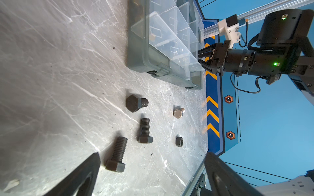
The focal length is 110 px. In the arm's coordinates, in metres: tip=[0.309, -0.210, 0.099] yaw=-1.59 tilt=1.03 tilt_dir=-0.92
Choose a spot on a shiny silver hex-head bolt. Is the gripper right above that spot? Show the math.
Shiny silver hex-head bolt: at (178, 112)
Spot straight below the gripper: (99, 141)
Gap right in the picture: about 0.210 m
Gap up in the picture: about 0.027 m
Picture right, in the arm's axes = (cos(yaw), sin(yaw)) = (cos(-1.59), sin(-1.59)) = (-0.019, -1.000)
Picture up, in the arm's axes = (-sin(yaw), cos(yaw)) = (1.000, -0.019)
Move = gap right * picture right + gap up * picture up = 0.210 * (-0.019, -1.000) + 0.027 * (1.000, -0.019) = (0.023, -0.211) m
Goal = tip + move = (0.309, -0.210) + (0.023, -0.211) = (0.332, -0.421) m
Distance to move = sqrt(0.023^2 + (-0.211)^2) = 0.212 m
Lined up (within 0.02 m)? 0.212 >= 0.02, so no
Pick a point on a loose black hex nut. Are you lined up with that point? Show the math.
Loose black hex nut: at (179, 141)
Spot straight below the gripper: (99, 141)
Gap right in the picture: about 0.225 m
Gap up in the picture: about -0.051 m
Picture right, in the arm's axes = (cos(yaw), sin(yaw)) = (cos(-1.59), sin(-1.59)) = (-0.019, -1.000)
Picture up, in the arm's axes = (-sin(yaw), cos(yaw)) = (1.000, -0.019)
Move = gap right * picture right + gap up * picture up = 0.225 * (-0.019, -1.000) + (-0.051) * (1.000, -0.019) = (-0.055, -0.224) m
Goal = tip + move = (0.309, -0.210) + (-0.055, -0.224) = (0.254, -0.434) m
Distance to move = sqrt((-0.055)^2 + (-0.224)^2) = 0.231 m
Lined up (within 0.02 m)? 0.231 >= 0.02, so no
